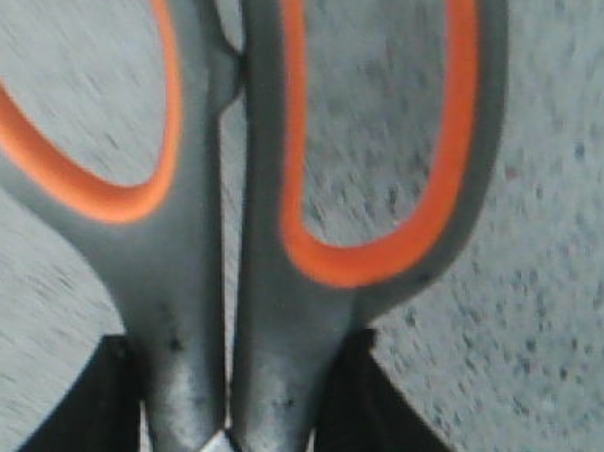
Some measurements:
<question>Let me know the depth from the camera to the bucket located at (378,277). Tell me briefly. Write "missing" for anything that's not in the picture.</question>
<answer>missing</answer>
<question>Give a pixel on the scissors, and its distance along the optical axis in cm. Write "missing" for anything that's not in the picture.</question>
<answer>(203,304), 10.0 cm</answer>
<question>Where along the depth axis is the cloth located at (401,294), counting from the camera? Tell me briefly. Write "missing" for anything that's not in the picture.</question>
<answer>missing</answer>
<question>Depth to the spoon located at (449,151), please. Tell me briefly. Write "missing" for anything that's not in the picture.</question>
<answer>missing</answer>
